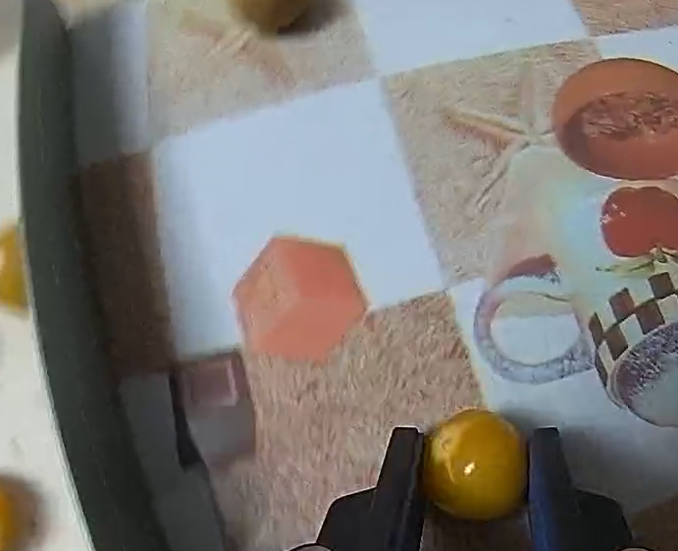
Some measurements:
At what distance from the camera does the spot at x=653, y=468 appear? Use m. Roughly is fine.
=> 0.12
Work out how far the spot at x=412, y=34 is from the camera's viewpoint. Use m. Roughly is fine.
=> 0.17
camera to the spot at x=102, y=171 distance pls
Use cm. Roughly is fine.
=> 16
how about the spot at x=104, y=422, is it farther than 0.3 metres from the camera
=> no
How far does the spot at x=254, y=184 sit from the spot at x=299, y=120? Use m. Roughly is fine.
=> 0.02
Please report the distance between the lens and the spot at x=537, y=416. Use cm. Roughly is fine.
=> 13
